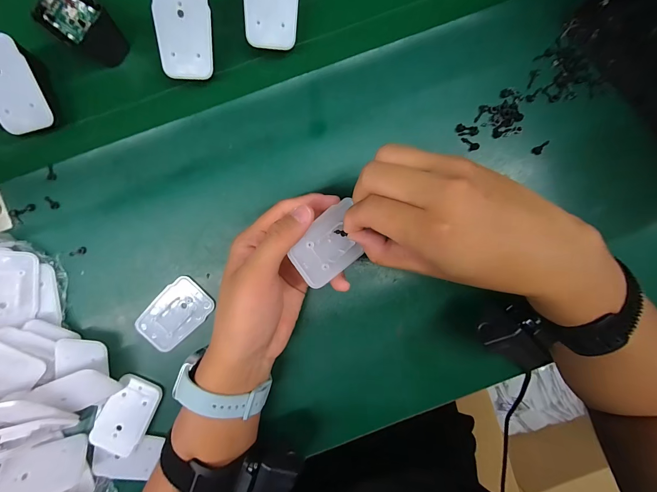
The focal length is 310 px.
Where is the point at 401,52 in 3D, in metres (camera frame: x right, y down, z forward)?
(0.067, -0.177, 0.281)

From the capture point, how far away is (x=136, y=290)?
0.286m

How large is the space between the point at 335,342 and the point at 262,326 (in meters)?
0.108

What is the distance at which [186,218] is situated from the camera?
0.285 m

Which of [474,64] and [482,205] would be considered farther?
[474,64]

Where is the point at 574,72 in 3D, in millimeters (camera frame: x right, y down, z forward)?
(235, -166, 292)

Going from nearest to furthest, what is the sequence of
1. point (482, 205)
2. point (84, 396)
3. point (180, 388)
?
point (482, 205), point (180, 388), point (84, 396)

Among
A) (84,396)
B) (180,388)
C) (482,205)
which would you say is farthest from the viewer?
(84,396)

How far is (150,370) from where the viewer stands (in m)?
0.298

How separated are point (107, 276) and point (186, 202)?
0.330 ft

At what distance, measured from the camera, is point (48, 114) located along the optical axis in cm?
26.1

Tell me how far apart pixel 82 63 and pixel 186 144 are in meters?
0.121

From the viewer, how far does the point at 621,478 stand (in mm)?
253

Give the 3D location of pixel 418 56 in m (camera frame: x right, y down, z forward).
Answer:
(0.083, -0.174, 0.283)

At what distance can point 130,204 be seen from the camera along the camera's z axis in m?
0.282

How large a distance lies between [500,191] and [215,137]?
237 mm

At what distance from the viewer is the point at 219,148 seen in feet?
0.920

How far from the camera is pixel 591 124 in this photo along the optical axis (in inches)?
11.75

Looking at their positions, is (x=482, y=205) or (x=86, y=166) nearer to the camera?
(x=482, y=205)

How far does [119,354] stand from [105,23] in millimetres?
288

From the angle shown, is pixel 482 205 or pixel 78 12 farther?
pixel 78 12

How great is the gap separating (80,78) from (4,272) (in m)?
0.185

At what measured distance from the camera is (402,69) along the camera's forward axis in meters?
0.282
